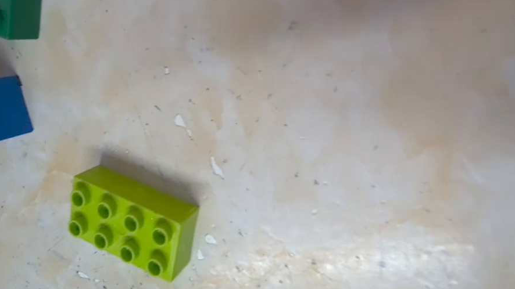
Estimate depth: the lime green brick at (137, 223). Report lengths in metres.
about 0.187 metres

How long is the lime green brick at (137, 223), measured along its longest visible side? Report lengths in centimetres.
about 6.6 centimetres

